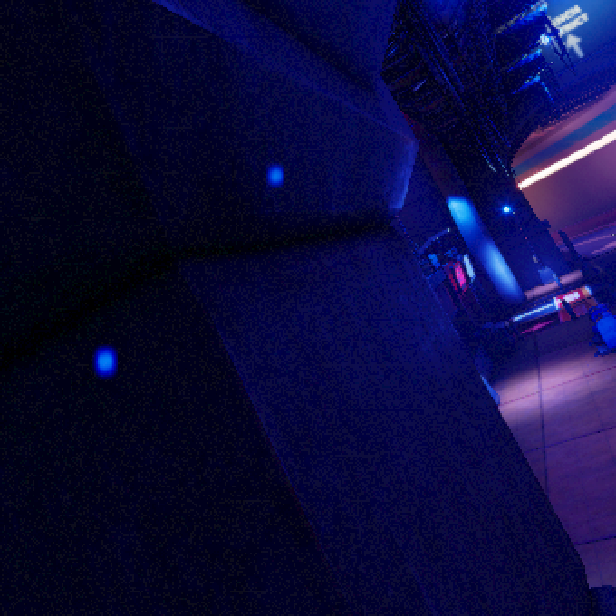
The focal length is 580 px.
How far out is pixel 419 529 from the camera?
1.52 metres

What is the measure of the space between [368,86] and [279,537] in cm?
207

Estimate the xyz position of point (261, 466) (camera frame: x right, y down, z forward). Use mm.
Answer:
(-94, 286, 1096)

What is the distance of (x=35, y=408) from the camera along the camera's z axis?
1268mm

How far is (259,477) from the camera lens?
1.10 metres

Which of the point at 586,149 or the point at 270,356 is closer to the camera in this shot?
the point at 270,356

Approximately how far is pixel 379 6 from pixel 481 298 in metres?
39.8

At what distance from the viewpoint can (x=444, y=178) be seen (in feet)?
142

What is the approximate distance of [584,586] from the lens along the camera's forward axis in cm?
285

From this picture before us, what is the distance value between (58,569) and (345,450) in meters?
0.71

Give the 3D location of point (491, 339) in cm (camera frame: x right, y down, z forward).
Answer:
(790, 125, 2822)

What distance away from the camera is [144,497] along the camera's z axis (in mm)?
1200

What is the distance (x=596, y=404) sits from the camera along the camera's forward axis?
17879 mm

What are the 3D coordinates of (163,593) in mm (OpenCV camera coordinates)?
(-306, 585, 1220)

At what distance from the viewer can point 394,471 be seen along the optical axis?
1.55 m

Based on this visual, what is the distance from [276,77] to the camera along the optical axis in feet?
4.47

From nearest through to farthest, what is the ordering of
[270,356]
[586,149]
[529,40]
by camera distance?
[270,356]
[529,40]
[586,149]

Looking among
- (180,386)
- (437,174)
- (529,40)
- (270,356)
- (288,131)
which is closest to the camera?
(180,386)

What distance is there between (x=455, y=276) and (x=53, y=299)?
31.7 meters

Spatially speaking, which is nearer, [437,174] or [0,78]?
[0,78]

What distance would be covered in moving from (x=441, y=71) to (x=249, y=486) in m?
14.4

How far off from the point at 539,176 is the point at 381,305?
259 ft

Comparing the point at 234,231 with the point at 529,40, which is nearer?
the point at 234,231
